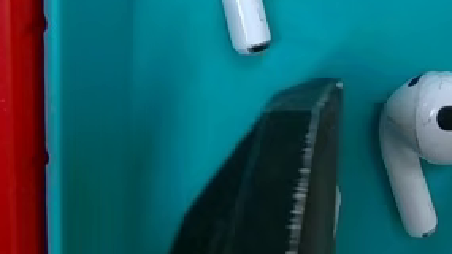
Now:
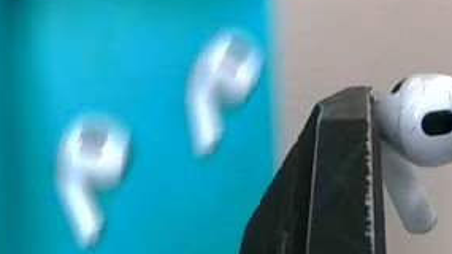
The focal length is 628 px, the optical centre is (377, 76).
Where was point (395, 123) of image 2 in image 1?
moved
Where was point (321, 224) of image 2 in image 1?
on the gripper
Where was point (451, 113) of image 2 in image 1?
moved
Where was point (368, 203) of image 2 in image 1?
on the gripper
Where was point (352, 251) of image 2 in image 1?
on the gripper
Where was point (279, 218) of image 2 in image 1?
on the gripper
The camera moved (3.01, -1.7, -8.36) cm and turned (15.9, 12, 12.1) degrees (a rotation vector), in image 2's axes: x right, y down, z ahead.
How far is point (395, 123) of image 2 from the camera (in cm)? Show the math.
In image 1: it moved, so can't triangulate
Estimated depth ≈ 9.8 cm
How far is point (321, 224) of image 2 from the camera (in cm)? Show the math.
In image 1: it moves with the camera, so can't triangulate
Estimated depth ≈ 6.5 cm
